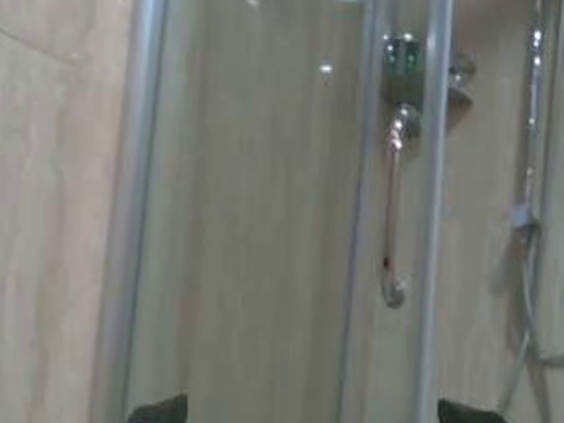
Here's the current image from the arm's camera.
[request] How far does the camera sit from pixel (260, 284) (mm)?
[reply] Approx. 616 mm.
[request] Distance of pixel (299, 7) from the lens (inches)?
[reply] Approx. 25.2 in.
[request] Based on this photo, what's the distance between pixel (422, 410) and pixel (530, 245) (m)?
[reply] Approx. 0.789 m.
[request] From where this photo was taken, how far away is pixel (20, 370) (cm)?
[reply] Approx. 65.2 cm.
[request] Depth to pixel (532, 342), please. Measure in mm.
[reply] Approx. 1162 mm.
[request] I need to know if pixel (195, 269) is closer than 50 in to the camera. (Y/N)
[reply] Y.
